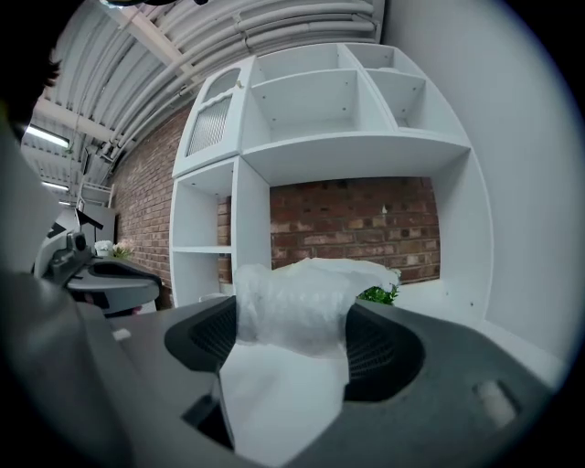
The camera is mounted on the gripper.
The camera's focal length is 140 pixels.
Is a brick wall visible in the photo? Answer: Yes, a brick wall is visible.
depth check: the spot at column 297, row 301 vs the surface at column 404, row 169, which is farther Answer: surface at column 404, row 169
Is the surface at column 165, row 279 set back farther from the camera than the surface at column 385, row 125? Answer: Yes
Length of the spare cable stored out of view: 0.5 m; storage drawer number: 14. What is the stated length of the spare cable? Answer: The stated length of the spare cable is 0.5 m.
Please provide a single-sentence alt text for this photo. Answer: A wrist-level view shows a gripper in front of a white shelving unit, with a brick wall behind it and pipes along the ceiling.
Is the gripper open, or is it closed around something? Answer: The gripper is closed around a white, translucent, crinkled object held between its two dark fingers.
